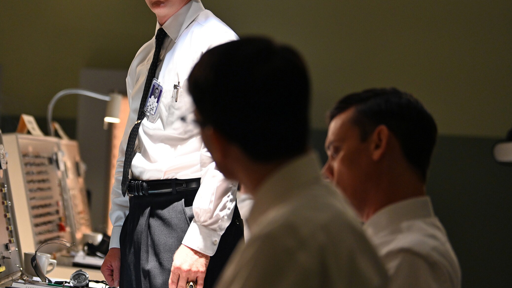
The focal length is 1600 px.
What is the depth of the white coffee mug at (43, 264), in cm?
461.8
